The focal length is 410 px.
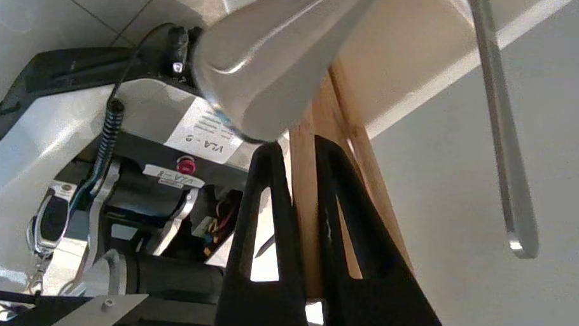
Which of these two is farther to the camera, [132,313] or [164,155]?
[164,155]

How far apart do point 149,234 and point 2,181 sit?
10.74 inches

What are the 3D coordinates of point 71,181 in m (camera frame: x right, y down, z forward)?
(-0.353, 0.030, 0.638)

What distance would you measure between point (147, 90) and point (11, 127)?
197 mm

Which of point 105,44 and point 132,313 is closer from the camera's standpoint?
point 132,313

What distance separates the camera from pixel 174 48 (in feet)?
1.745

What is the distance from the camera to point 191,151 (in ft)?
1.978

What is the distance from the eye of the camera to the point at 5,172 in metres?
0.545

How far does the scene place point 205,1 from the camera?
0.715m

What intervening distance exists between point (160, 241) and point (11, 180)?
0.290 metres

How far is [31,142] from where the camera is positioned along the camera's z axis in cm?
52.6

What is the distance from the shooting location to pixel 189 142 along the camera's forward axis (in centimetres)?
59.1

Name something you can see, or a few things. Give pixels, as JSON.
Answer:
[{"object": "broad silver handle", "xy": [278, 62]}, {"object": "slim silver handle", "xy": [494, 126]}]

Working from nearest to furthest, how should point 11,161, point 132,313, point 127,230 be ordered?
point 132,313 → point 11,161 → point 127,230

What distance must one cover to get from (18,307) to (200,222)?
48.7 centimetres

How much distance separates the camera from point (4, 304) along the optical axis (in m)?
0.334

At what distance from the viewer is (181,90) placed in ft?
1.730

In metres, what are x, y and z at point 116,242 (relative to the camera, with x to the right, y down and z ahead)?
(-0.329, 0.151, 0.752)
